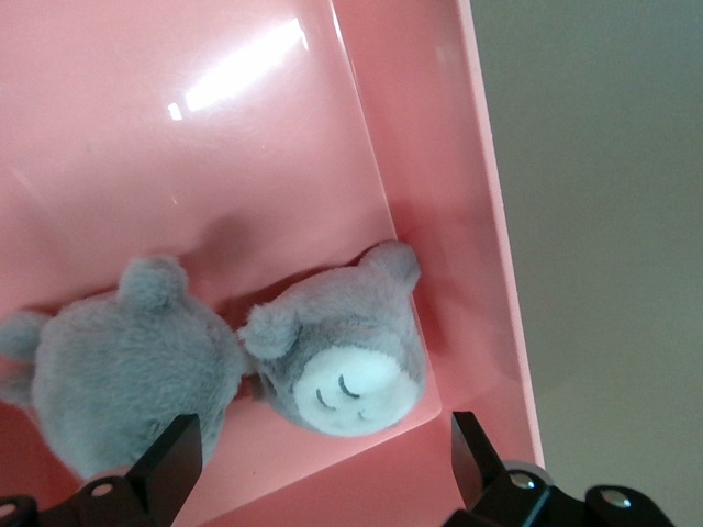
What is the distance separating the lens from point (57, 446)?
0.16m

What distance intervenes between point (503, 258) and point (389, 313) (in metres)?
0.06

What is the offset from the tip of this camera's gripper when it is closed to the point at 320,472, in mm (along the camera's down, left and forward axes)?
(77, 11, 114)

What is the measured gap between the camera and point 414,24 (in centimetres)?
13.6

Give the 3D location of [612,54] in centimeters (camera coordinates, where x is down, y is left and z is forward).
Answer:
(-11.9, -14.6, 23.8)

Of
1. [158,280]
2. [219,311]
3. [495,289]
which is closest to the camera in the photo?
[495,289]

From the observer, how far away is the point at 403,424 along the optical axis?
0.29 m

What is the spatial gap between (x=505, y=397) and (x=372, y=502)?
12.1 centimetres

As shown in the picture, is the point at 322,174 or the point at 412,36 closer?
the point at 412,36

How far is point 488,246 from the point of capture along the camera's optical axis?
0.488 ft

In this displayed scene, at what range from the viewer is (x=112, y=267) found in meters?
0.21

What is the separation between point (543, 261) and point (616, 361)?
11.8 cm

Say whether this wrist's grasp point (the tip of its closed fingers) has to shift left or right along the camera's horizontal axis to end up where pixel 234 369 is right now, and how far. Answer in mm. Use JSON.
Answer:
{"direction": "left", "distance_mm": 44}

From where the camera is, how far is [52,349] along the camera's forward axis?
0.546ft

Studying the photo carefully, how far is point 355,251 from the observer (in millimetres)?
236

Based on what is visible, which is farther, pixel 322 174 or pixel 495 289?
pixel 322 174

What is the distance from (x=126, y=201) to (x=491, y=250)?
0.538ft

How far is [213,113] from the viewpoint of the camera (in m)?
0.20

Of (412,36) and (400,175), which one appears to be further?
(400,175)

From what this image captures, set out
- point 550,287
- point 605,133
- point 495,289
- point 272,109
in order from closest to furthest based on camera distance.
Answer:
point 495,289, point 272,109, point 605,133, point 550,287

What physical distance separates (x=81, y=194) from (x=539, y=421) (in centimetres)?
32.8

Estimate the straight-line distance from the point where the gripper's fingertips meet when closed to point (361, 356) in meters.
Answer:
0.03

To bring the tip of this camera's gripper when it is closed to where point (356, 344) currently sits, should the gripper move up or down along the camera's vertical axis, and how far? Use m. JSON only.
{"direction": "up", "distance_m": 0.028}

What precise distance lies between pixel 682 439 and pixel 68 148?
1.641 feet

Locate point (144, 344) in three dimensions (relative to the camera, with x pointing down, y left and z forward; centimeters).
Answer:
(3.2, 8.6, 17.3)

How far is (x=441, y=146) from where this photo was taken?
0.498ft

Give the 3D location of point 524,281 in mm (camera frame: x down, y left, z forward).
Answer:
(10, -109, 271)
